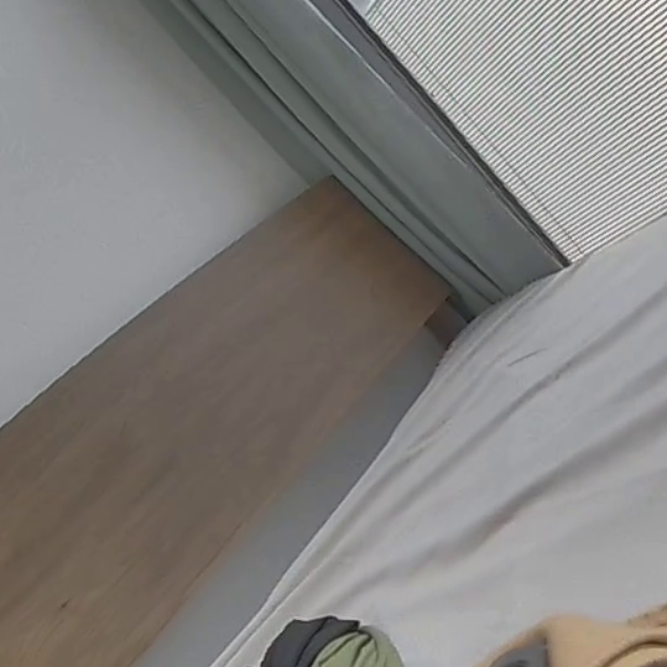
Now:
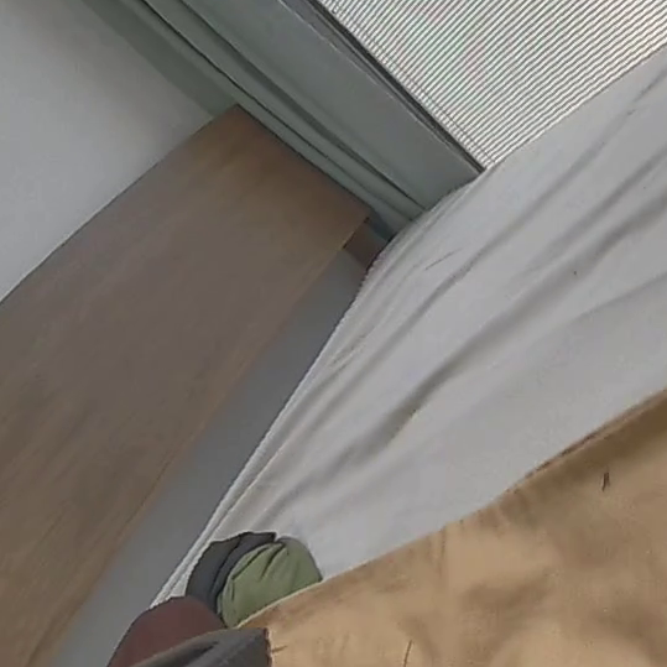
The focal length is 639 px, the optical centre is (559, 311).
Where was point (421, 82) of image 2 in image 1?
[513, 173]
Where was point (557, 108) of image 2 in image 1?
[643, 211]
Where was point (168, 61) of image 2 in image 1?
[270, 127]
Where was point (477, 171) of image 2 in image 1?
[560, 263]
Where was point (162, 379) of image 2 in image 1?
[243, 440]
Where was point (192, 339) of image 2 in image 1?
[274, 404]
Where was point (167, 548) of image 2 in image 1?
[233, 605]
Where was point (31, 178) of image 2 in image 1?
[131, 231]
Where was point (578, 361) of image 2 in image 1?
out of view
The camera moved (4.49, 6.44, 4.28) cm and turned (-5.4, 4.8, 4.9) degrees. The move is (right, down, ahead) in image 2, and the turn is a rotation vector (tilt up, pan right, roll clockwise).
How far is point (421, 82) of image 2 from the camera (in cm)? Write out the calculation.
Match in image 1: (513, 173)
Lens distortion: too large to triangulate
Estimated depth ≈ 124.5 cm
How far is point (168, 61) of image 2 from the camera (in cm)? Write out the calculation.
Match in image 1: (270, 127)
Lens distortion: too large to triangulate
Estimated depth ≈ 119.4 cm
